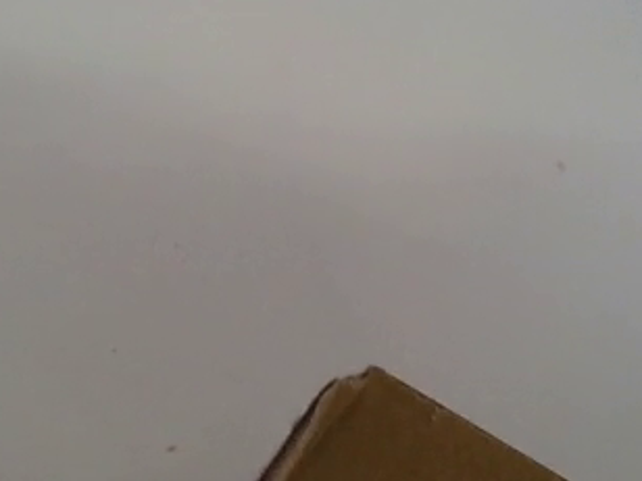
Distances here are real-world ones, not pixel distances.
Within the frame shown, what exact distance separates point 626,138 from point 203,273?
0.257 m

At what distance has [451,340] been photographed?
288 mm

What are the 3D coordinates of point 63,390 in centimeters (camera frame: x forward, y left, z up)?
(20.1, 6.5, -3.8)

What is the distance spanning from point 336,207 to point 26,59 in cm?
11.0

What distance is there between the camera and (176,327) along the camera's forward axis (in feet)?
0.743

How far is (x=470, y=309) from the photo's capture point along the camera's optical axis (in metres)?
0.300

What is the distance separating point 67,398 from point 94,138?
0.077 meters

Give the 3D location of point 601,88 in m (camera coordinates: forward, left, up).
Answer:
(0.415, -0.137, 0.074)

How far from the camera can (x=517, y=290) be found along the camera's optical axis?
1.046 feet

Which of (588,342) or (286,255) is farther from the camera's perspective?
(588,342)

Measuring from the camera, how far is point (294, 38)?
0.983ft

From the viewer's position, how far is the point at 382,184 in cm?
29.7

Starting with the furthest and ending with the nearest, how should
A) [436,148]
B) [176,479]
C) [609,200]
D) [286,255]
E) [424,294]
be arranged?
1. [609,200]
2. [436,148]
3. [424,294]
4. [286,255]
5. [176,479]

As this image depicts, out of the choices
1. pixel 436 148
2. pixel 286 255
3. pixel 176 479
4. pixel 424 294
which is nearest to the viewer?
pixel 176 479

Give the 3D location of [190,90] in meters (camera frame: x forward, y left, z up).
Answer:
(0.262, 0.042, 0.048)

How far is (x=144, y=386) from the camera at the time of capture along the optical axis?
0.215 meters

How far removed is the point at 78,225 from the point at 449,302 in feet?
0.449

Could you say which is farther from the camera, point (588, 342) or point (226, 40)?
point (588, 342)

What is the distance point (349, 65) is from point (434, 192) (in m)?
0.058

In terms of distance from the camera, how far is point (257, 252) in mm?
253

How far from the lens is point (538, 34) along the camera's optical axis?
39.9 centimetres

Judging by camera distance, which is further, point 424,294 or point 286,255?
point 424,294

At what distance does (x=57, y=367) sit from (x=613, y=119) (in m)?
0.308
